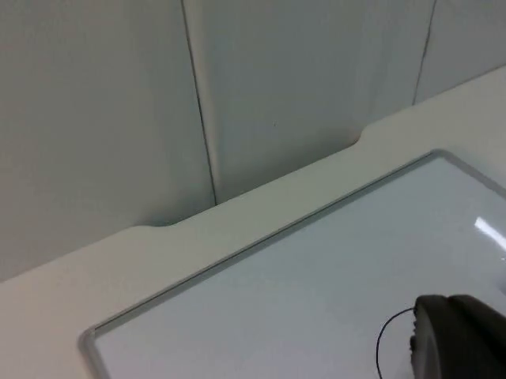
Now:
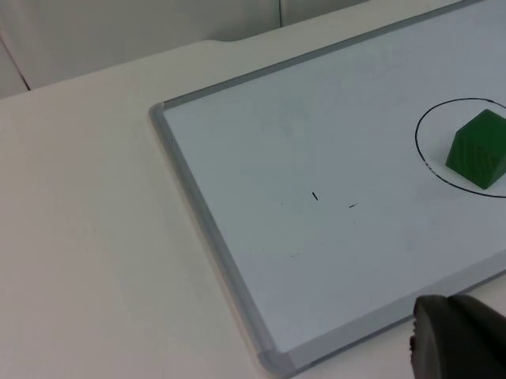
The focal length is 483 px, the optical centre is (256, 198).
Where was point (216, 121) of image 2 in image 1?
[155, 349]
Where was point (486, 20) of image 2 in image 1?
[421, 191]
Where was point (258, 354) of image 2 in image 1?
out of view
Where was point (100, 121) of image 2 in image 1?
[19, 359]
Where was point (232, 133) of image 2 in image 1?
[175, 365]
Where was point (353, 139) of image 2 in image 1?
[309, 366]
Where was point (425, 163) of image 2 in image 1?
out of view
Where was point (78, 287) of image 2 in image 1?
out of view
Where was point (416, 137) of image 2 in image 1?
[375, 360]
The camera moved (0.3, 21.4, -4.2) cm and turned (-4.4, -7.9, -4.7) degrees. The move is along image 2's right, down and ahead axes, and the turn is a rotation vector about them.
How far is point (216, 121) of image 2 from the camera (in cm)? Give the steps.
Same point in image 1: (155, 349)
Lens distortion: small
With the camera's turn undone = (155, 349) rotated by (4.4, 7.9, 4.7) degrees = (214, 301)
Disparity in y = 301 - 121 = 180 px
Pixels from centre = 301 - 198 = 103 px
Depth = (focal length × move down - pixels from centre × move ahead) / disparity = (483 × 21.4 - 103 × (-4.2)) / 180 = (10336.2 - (-432.6)) / 180 = 10768.8 / 180 = 59.8 cm
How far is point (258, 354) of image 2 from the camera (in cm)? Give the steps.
Same point in image 1: out of view, so can't triangulate
Estimated depth ≈ 40.2 cm
